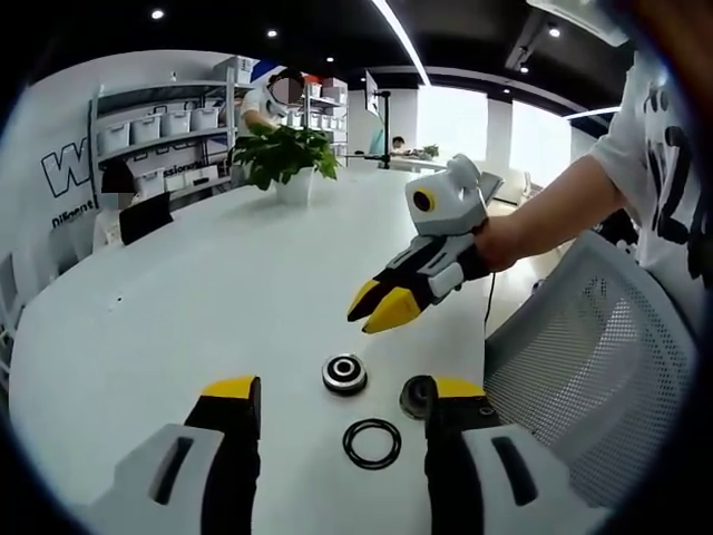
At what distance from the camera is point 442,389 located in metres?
0.094

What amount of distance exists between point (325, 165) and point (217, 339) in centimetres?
60.8

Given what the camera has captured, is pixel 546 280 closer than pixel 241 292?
Yes

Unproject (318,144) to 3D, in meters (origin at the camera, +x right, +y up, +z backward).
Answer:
(-0.116, 0.425, -0.702)

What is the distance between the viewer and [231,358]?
0.765 ft

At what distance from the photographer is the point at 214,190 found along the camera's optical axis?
221.9 centimetres

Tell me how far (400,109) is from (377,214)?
16.595ft

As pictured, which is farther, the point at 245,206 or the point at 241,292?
the point at 245,206

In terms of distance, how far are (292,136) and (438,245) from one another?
0.657 metres

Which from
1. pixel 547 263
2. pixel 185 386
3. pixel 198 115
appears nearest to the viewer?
pixel 185 386

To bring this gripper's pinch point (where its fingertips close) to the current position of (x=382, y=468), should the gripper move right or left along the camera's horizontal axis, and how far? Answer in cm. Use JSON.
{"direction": "right", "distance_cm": 2.0}

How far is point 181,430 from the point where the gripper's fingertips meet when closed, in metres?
0.090

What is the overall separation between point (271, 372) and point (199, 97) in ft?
10.060

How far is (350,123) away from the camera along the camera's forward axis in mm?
4711

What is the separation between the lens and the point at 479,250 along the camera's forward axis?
0.713 feet

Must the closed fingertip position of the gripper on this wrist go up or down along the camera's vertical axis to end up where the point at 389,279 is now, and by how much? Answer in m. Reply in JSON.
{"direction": "up", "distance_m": 0.051}

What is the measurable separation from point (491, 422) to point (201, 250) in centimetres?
59.7

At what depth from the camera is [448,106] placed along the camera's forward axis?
12.651 ft

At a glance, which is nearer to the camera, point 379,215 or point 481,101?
point 379,215

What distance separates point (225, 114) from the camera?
175.9 cm

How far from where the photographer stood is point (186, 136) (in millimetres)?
1457

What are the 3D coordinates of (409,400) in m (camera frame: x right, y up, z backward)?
(0.050, -0.114, -0.182)

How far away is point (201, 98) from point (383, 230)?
9.371 feet

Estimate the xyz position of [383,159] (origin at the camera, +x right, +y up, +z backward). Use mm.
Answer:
(268, 972, -1885)

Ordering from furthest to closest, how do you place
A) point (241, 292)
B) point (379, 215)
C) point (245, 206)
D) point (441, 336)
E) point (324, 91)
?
point (324, 91), point (245, 206), point (379, 215), point (241, 292), point (441, 336)

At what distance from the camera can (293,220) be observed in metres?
0.638

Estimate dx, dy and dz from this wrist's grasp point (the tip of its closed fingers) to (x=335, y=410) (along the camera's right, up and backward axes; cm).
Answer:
(-1.9, -6.9, -7.5)
